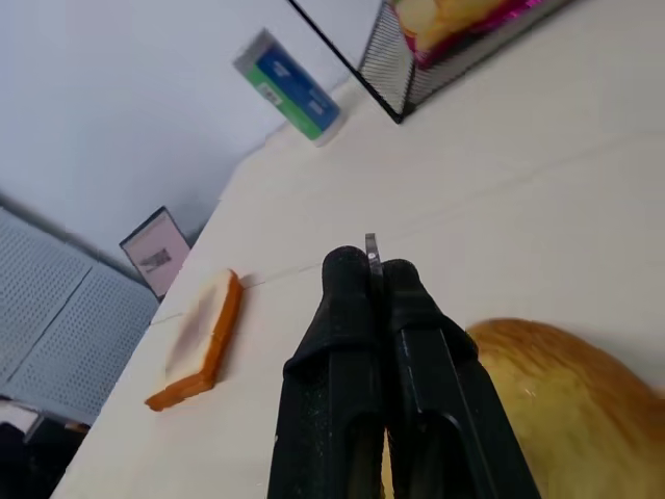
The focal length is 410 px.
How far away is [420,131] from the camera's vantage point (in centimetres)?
35.6

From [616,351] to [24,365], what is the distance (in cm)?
145.3

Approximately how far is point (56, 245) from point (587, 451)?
1514 mm

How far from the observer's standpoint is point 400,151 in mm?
363

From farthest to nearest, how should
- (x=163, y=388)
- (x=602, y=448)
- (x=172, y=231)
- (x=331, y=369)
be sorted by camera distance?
(x=172, y=231) > (x=163, y=388) > (x=602, y=448) > (x=331, y=369)

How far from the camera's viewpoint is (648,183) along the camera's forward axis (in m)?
0.179

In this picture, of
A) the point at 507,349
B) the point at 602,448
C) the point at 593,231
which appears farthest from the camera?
the point at 593,231

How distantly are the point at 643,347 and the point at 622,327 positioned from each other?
1.0 centimetres

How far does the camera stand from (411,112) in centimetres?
38.9

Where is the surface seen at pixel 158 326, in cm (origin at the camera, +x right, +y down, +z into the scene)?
(-25.4, 11.4, 59.6)

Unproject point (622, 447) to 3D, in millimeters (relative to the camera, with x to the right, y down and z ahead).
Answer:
(83, 57, 118)

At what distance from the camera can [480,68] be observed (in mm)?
344

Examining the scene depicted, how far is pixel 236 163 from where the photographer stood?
840mm

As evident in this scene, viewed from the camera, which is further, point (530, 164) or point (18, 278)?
point (18, 278)

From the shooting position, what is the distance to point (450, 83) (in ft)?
1.206

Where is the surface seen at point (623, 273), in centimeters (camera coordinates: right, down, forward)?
(11.6, 1.0, 16.3)

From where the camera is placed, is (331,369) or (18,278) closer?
(331,369)

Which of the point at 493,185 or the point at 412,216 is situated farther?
the point at 412,216

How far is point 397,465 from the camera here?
0.063 m

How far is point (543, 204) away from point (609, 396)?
113mm

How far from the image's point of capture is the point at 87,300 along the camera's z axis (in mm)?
1319

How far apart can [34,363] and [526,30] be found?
1.432 m

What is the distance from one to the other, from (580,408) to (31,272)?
1491 millimetres
